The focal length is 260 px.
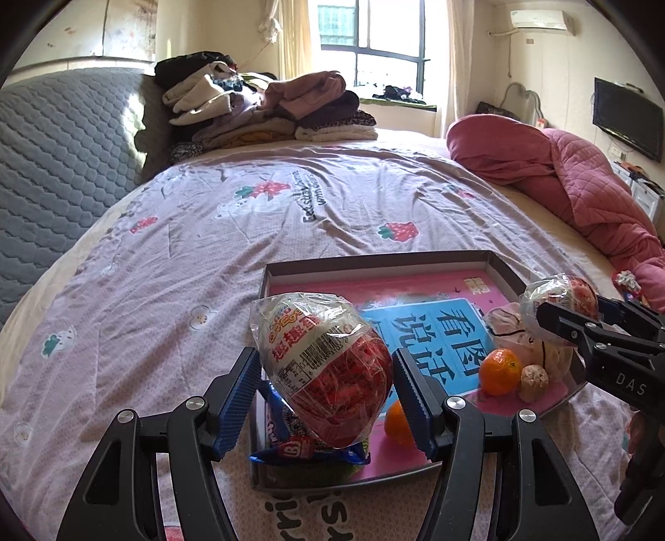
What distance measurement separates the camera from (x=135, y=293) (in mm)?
272

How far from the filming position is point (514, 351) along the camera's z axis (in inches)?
7.16

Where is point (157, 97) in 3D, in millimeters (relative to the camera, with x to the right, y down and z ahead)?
(-815, -896, 767)

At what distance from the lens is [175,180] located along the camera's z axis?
1.963 feet

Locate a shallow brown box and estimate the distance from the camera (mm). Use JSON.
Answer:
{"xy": [374, 264], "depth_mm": 298}

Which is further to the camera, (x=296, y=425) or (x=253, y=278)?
(x=253, y=278)

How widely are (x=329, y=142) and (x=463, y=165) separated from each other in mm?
562

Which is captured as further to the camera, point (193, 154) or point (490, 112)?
point (490, 112)

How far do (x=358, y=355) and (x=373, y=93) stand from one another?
3.132m

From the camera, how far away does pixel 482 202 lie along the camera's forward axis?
50.2cm

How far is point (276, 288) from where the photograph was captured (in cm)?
28.6

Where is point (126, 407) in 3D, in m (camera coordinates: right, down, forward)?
(-0.182, 0.110, 0.159)

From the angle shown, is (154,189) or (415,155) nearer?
(154,189)

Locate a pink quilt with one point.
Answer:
(582, 179)

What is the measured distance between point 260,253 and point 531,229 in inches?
20.49

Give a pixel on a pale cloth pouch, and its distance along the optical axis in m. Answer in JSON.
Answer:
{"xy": [507, 325], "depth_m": 0.206}

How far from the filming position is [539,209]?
1.789 feet

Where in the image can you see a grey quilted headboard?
[54,158]

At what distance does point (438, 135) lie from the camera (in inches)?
95.12

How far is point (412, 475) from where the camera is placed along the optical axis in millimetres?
115

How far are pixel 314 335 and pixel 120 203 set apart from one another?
79.5 cm

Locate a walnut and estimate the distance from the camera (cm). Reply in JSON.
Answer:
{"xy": [534, 377], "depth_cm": 15.6}

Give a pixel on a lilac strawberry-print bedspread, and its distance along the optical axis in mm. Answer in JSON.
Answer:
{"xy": [291, 208], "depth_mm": 435}
